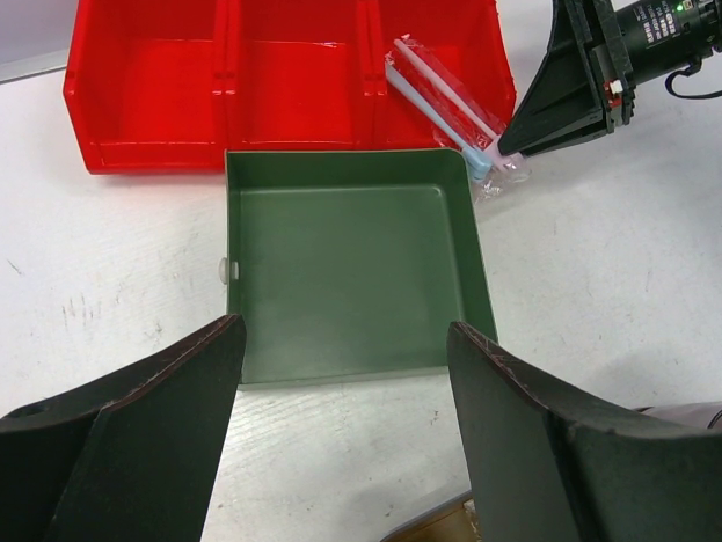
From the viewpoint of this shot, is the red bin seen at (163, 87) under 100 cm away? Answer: yes
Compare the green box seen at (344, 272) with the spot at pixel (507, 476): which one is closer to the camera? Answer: It's the spot at pixel (507, 476).
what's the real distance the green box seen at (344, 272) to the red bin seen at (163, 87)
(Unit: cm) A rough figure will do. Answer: Around 25 cm.
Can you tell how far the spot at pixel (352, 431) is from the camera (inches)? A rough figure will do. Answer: Approximately 14 in.
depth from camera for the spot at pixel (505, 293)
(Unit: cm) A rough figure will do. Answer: Estimated at 41 cm.
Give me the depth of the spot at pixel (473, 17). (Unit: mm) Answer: 438 mm from the camera.
